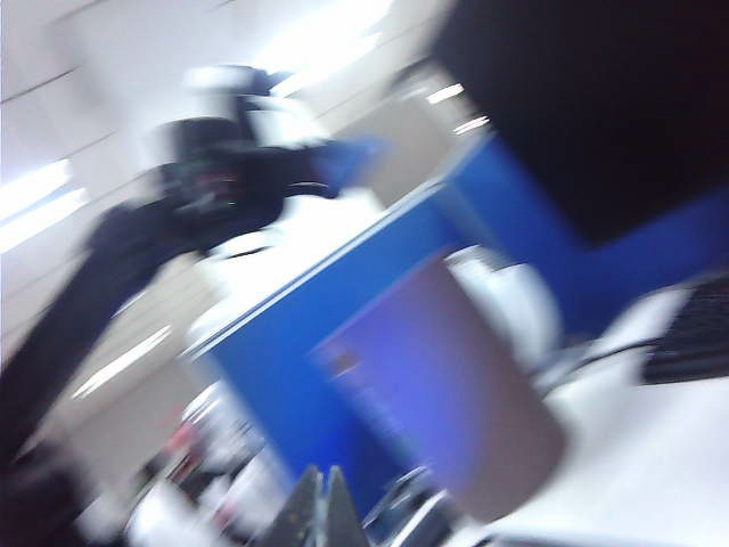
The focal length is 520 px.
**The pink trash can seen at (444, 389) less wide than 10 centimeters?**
no

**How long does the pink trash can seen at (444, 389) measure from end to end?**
Around 25.1 centimeters long.

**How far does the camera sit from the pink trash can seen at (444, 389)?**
Looks like 52.2 centimeters.

